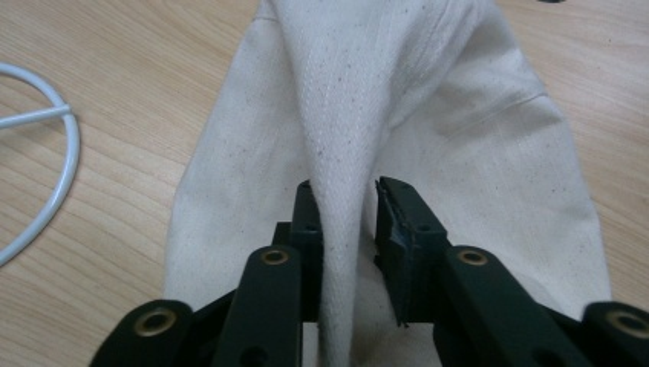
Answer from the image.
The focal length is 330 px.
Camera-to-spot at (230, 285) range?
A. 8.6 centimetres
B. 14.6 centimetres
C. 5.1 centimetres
B.
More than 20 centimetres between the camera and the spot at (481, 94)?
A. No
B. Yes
A.
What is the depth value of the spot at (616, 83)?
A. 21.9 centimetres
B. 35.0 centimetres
A.
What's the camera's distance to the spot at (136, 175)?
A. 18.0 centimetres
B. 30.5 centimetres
A.
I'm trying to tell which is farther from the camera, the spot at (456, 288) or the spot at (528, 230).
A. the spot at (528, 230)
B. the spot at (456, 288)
A.
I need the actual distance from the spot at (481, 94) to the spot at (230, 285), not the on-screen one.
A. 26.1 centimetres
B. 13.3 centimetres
B.
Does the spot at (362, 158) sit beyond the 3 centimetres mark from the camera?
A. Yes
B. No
A.
